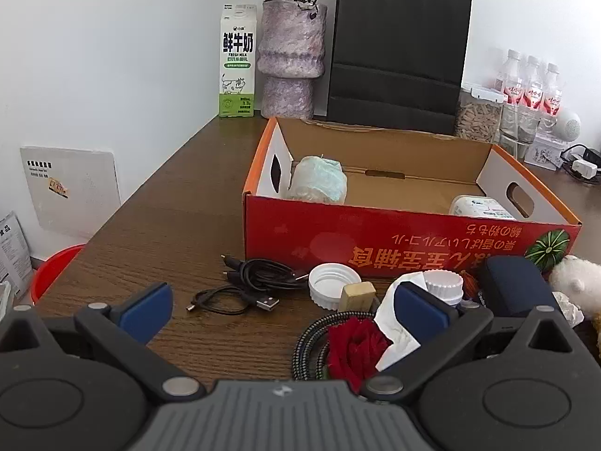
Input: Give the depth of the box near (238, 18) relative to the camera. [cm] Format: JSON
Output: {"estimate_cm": 61.2}
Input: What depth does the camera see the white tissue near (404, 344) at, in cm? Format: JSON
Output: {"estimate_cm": 17.1}
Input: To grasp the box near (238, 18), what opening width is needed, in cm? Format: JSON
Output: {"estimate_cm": 6.9}
